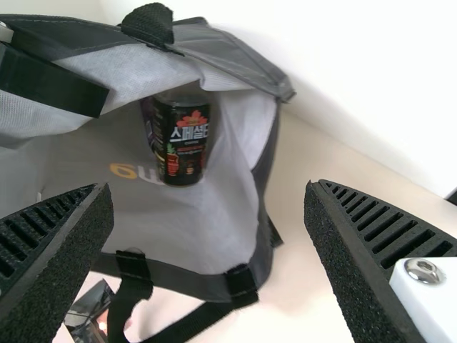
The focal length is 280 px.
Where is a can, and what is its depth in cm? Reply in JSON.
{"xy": [181, 110], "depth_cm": 32.5}
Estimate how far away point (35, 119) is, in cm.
19.0
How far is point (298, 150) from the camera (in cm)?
43.5
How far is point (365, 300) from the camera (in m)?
0.065
